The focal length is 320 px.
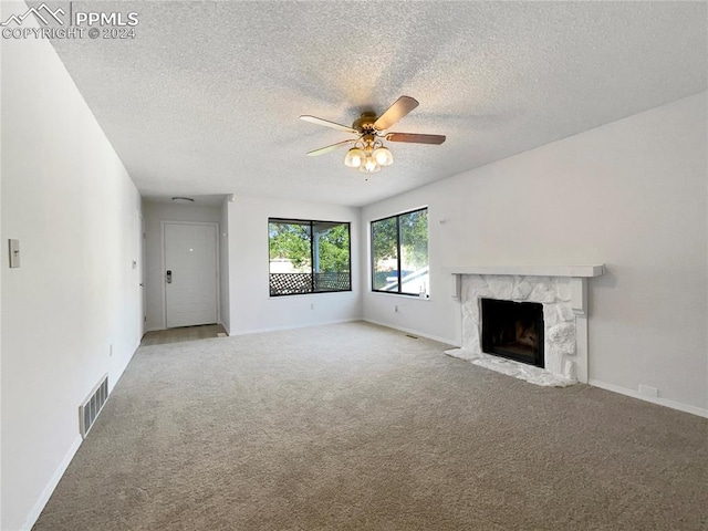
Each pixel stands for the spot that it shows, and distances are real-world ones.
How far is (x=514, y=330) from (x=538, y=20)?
3374 mm

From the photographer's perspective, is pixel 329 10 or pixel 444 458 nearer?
pixel 329 10

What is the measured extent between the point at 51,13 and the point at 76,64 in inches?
17.0

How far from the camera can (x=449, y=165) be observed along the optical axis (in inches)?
161

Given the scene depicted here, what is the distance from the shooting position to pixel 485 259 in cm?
417

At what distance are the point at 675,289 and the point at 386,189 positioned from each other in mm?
3707

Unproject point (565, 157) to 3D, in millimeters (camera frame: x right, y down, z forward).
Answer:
(2159, -1099, 3254)

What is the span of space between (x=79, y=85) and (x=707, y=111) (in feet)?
14.8

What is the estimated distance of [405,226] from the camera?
5.73 metres

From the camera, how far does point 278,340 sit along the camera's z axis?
5102 millimetres

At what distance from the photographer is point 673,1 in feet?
5.19

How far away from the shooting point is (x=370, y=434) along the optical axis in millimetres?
2266

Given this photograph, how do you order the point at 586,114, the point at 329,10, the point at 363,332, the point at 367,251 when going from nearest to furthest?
the point at 329,10, the point at 586,114, the point at 363,332, the point at 367,251

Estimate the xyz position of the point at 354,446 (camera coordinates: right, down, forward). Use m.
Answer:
(0.00, 1.20, 2.12)

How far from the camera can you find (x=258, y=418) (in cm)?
252

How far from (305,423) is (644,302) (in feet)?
9.89

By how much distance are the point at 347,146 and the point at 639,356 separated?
329 centimetres

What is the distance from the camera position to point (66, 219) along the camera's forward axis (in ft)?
6.63

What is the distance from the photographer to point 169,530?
1449mm

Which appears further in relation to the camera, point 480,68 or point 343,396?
point 343,396

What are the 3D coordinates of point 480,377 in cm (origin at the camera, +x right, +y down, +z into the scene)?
(132, 117, 334)

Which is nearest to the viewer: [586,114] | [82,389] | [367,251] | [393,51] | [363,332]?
[393,51]

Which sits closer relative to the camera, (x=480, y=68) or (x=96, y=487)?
(x=96, y=487)
